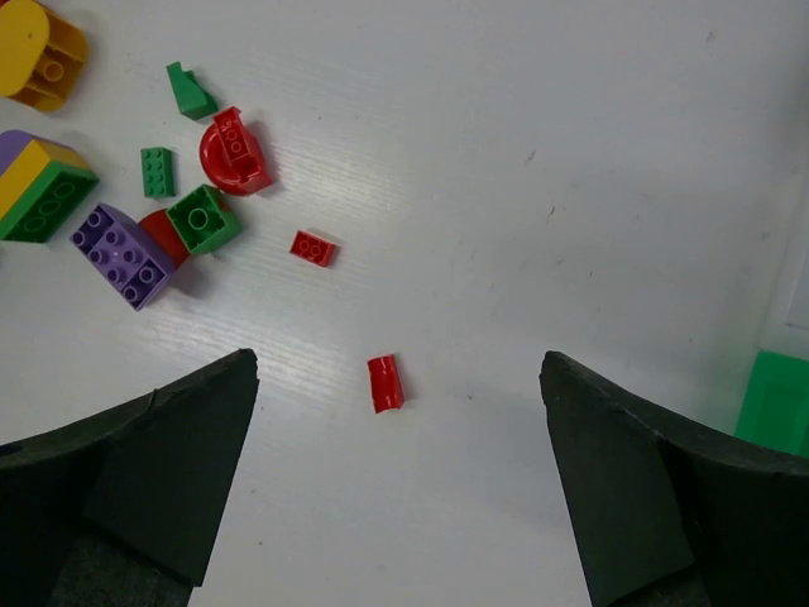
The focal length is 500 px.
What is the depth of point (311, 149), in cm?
31.6
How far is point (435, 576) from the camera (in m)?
0.320
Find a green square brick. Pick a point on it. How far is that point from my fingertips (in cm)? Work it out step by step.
Where the fingertips would meet: pixel (397, 362), depth ≈ 14.9 cm
Green square brick: pixel (204, 220), depth ≈ 31.5 cm
Forward = object depth − fingertip depth = 31.5 − 14.9 = 16.6 cm
Right of the fingertips ≈ -12.9 cm
Down from the fingertips ≈ -7.0 cm
Total distance = √(forward² + right² + down²) = √(16.6² + (-12.9)² + (-7.0)²) = 22.2 cm
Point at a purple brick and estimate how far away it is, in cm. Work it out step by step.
Pixel: (116, 245)
Edges: (87, 217), (160, 290)
Size in the image = √((160 − 87)² + (290 − 217)²) = 103 px
Physical size ≈ 6.2 cm
Depth = focal length × physical size ÷ size in the image = 500 × 6.2 ÷ 103 = 30.1 cm
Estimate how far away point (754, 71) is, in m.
0.277
